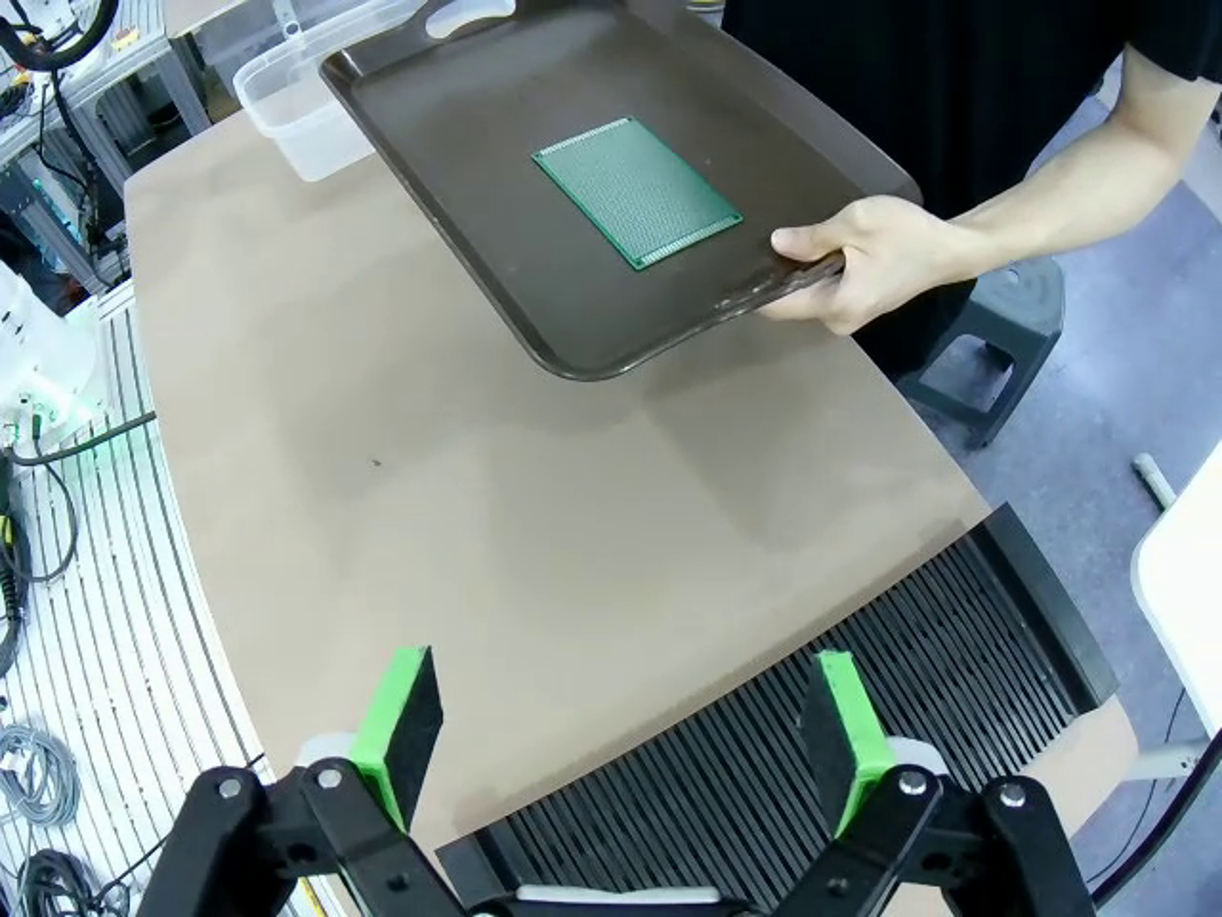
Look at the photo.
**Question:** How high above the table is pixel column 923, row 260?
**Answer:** 19.3 cm

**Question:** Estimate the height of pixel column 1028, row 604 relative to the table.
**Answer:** 3.4 cm

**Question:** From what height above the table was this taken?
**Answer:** 49.5 cm

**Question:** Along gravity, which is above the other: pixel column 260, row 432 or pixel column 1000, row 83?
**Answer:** pixel column 1000, row 83

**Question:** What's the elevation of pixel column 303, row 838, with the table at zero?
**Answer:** 39.3 cm

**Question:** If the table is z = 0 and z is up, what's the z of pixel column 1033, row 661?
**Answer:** 2.3 cm

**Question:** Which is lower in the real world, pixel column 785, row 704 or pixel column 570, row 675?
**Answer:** pixel column 570, row 675

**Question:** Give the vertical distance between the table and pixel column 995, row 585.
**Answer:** 2.2 cm

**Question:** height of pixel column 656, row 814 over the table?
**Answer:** 2.3 cm

